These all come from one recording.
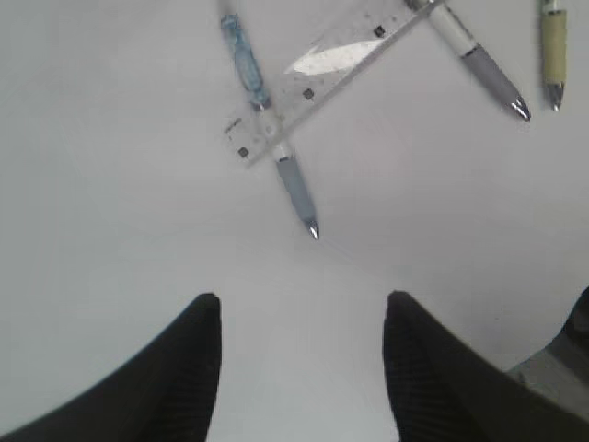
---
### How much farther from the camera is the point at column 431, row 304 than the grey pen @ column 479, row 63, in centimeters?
4.5 cm

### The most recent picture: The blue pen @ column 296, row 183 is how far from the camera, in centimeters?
27.2 cm

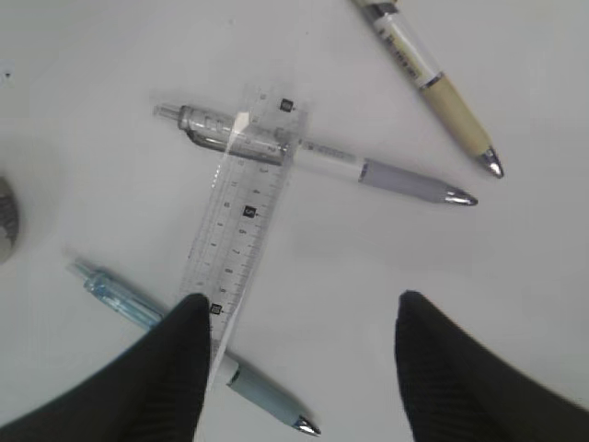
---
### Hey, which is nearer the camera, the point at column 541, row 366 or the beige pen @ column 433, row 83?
the beige pen @ column 433, row 83

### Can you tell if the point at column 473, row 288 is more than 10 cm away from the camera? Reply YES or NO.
YES

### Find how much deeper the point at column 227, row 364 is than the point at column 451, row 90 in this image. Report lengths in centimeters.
3.1 cm

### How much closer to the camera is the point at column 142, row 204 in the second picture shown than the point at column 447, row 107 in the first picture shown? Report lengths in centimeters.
5.7 cm

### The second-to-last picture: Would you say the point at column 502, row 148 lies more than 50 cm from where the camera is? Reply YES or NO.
NO

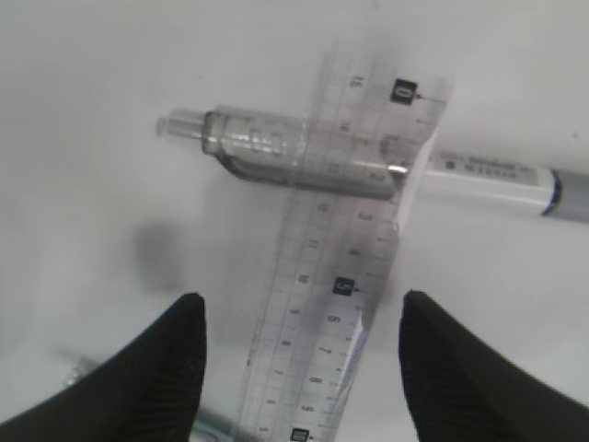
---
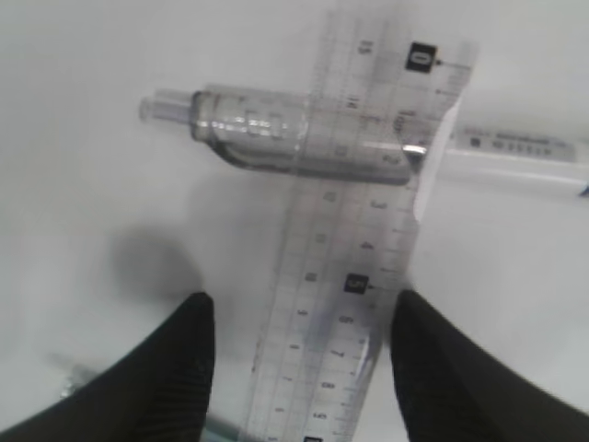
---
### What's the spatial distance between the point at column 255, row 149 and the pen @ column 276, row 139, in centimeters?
0.5 cm

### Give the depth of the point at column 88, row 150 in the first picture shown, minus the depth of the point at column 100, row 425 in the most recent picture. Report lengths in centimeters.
21.2 cm

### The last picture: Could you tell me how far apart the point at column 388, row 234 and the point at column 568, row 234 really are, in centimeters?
4.2 cm

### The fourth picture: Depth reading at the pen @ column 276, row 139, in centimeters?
9.3 cm

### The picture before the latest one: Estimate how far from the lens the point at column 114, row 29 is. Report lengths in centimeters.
10.7 cm

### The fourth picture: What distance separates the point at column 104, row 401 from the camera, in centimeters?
7.1 cm

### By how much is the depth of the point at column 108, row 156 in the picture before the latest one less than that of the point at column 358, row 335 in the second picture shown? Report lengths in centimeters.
10.9 cm

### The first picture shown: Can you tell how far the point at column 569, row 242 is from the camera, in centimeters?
28.9 cm

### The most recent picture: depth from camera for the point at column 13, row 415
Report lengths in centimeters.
14.1 cm

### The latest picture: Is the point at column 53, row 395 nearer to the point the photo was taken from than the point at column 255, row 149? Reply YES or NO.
NO

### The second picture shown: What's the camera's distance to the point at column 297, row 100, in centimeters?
20.2 cm

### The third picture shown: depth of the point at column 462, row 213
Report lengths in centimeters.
11.8 cm

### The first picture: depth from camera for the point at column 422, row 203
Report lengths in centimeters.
28.3 cm

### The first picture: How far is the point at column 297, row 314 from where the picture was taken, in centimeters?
30.2 cm

